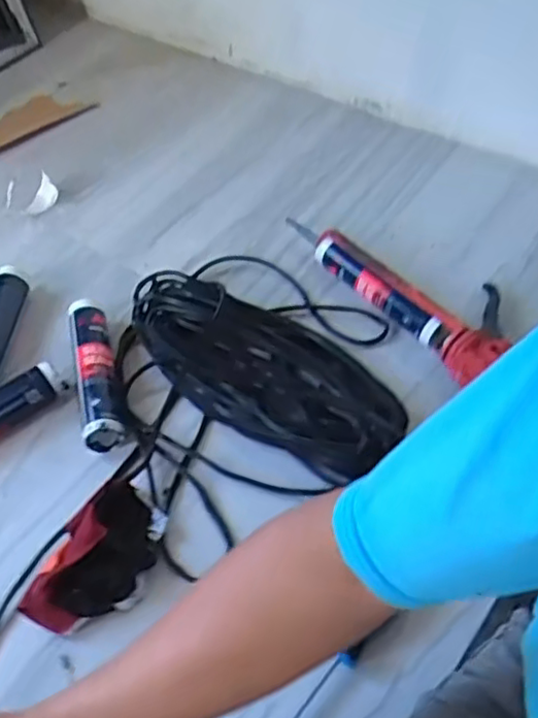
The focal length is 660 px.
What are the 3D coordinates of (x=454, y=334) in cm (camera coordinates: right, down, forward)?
(22.4, -2.9, 80.4)

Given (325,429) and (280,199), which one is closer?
(325,429)

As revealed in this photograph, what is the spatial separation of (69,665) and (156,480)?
0.679ft

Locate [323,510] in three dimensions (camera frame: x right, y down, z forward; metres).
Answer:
(0.031, 0.085, 0.373)

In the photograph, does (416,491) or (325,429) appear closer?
(416,491)

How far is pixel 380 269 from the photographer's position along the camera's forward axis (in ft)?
2.893

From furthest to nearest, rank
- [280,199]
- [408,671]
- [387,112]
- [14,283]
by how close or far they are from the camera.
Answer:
[387,112]
[280,199]
[14,283]
[408,671]

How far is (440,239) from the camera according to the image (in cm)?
102.7

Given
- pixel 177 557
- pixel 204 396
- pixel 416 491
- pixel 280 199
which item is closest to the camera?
pixel 416 491

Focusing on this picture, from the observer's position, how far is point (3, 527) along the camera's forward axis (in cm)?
72.0

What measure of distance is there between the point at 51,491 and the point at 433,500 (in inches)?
21.84

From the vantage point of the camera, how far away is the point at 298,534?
36.7 centimetres

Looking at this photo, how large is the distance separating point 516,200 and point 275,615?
2.828ft

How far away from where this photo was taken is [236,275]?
97.7 centimetres

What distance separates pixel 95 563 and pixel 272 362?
1.027 feet

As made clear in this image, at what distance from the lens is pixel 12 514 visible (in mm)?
728

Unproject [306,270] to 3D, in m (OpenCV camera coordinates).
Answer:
(0.053, -0.123, 0.933)

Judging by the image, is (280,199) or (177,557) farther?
(280,199)

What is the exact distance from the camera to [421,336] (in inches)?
32.89

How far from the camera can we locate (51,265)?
105.8 centimetres

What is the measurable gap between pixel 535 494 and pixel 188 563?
494 millimetres

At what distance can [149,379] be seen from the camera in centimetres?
83.3

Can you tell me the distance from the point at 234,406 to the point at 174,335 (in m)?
0.139
